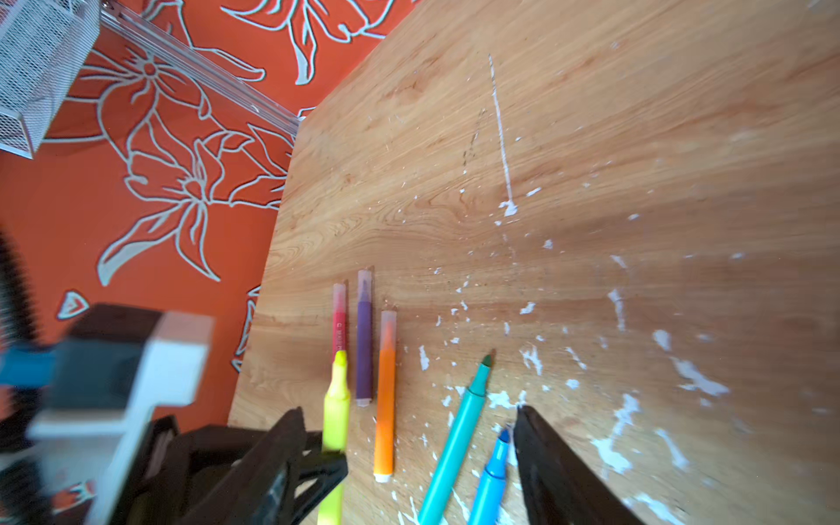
<question>How far does the hand have to reach forward to get level with the pen cap at column 365, row 278 in centimeters? Reply in plain English.</question>
<answer>23.7 cm forward.</answer>
<question>How far does the hand have to reach forward to get level with the blue pen at column 491, row 485 in centimeters? Reply in plain English.</question>
<answer>4.2 cm forward.</answer>
<question>How far does the hand have to reach forward to get level with the green pen at column 465, row 423 in centimeters? Reply in plain English.</question>
<answer>7.4 cm forward.</answer>
<question>Where is the pen cap at column 365, row 278 left-right relative to the gripper fingers, and how far in centimeters? Reply in plain English.</question>
<answer>5.6 cm left, more or less.</answer>
<question>Should the end effector go left or right so it's aligned with the green pen at column 465, row 423? Reply in plain English.</question>
<answer>Right for the green pen at column 465, row 423.</answer>
<question>Do I correct left or right to get aligned with the blue pen at column 491, row 485? Reply in plain English.</question>
<answer>From what I can see, right.</answer>
